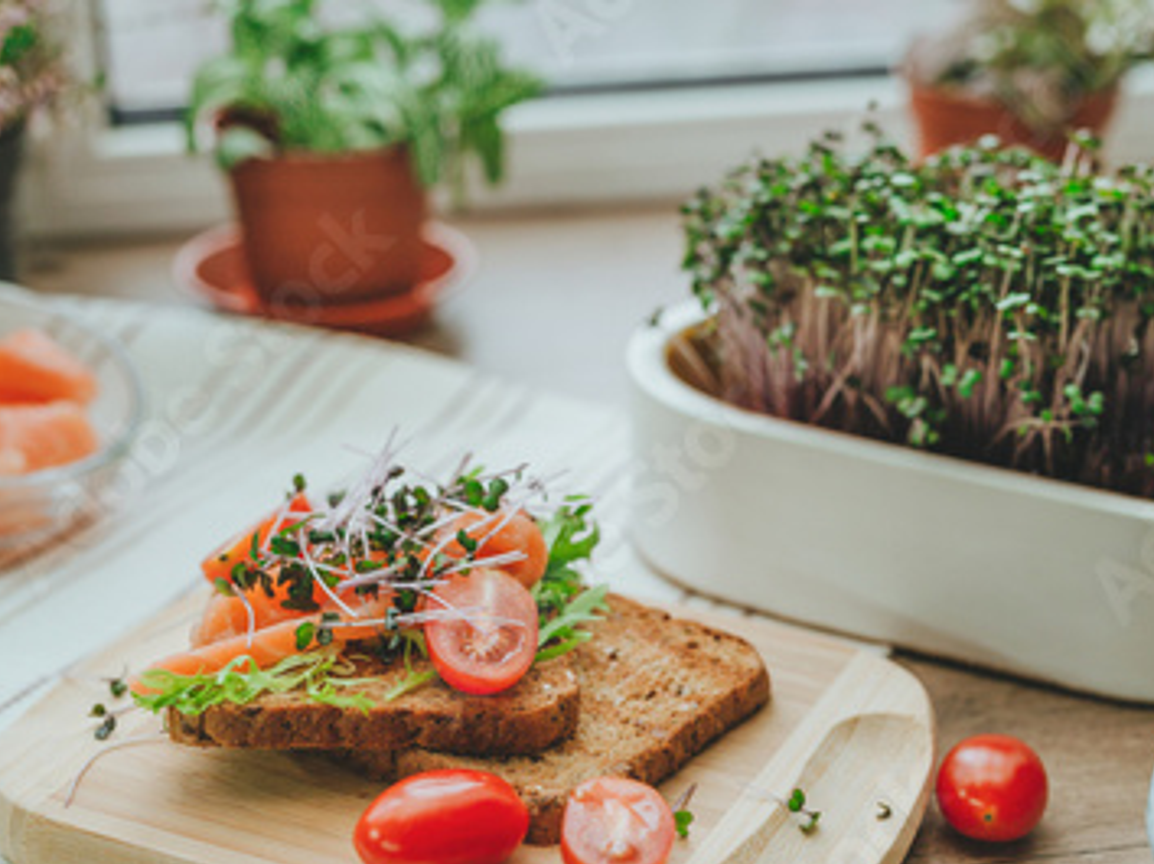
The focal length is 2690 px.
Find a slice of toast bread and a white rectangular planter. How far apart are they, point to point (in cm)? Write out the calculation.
Slice of toast bread: at (617, 712), depth ~ 71.6 cm
White rectangular planter: at (989, 546), depth ~ 74.9 cm
Difference in the image plane ~ 11.2 cm
Depth difference = 74.9 - 71.6 = 3.3 cm
Straight-line distance = sqrt(difference in the image plane**2 + depth difference**2) = sqrt(11.2**2 + 3.3**2) = 11.7 cm
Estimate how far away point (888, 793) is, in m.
0.70
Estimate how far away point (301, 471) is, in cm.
88.0
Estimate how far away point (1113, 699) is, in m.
0.76
